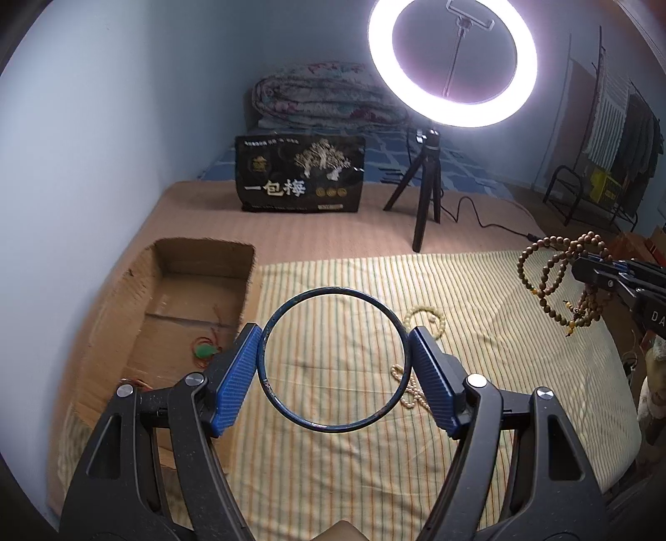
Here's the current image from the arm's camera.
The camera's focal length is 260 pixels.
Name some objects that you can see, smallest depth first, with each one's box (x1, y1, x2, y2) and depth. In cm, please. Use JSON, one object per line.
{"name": "cardboard box", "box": [74, 238, 259, 469], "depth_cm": 29.9}
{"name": "black snack bag", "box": [236, 134, 365, 213], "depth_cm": 42.9}

